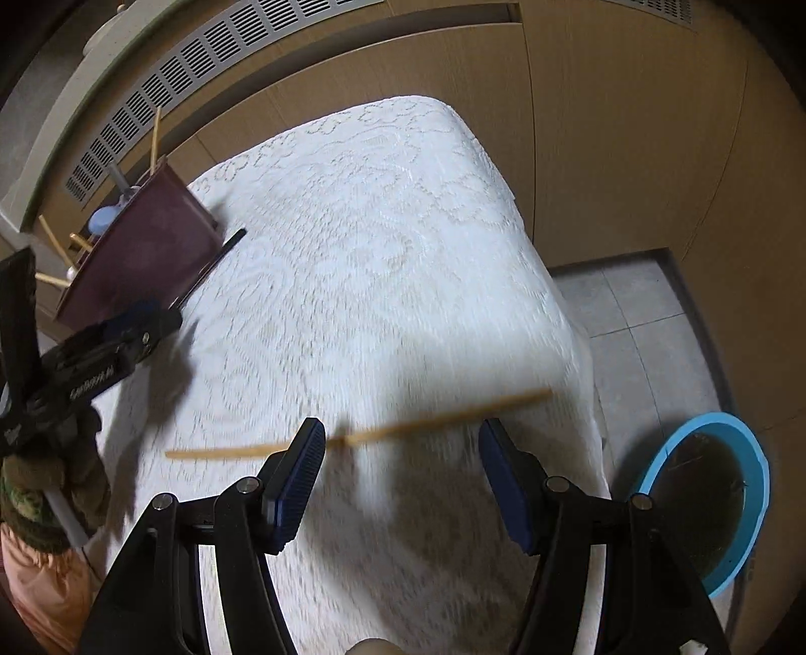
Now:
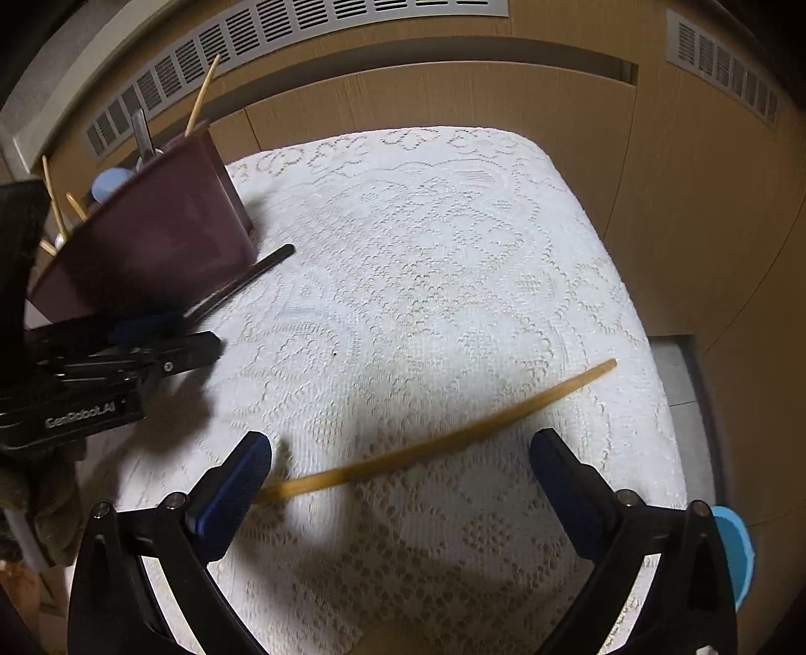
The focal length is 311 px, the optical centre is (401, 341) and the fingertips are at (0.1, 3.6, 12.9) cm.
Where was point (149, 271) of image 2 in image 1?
[142, 277]
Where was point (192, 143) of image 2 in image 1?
[158, 176]
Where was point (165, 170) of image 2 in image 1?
[144, 199]
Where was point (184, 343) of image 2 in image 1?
[157, 317]
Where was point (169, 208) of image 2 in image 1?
[150, 228]
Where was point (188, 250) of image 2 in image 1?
[169, 254]
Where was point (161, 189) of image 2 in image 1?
[142, 215]
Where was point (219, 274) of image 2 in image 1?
[195, 264]
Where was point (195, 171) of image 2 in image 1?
[164, 196]
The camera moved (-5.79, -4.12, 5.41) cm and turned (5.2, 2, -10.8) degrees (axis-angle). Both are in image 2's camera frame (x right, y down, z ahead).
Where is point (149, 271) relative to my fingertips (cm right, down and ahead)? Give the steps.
Match in image 1: (142, 277)
Lens distortion: too large to triangulate
Depth by eye ≈ 14.9 cm
Right of the camera ≈ -16.4 cm
Down from the camera ≈ -4.6 cm
From the fingertips = (right, down, depth) − fingertips = (-16.4, -4.6, 14.9) − (0.1, 3.6, 12.9) = (-16.5, -8.2, 2.0) cm
Between the fingers? no
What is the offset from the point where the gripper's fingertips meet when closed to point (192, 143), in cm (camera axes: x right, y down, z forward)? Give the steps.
Match in image 1: (158, 176)
Lens distortion: too large to triangulate
Depth by eye ≈ 11.6 cm
Right of the camera ≈ -11.6 cm
Down from the camera ≈ -11.0 cm
From the fingertips = (right, down, depth) − fingertips = (-11.6, -11.0, 11.6) − (0.1, 3.6, 12.9) = (-11.7, -14.6, -1.3) cm
Between the fingers? no
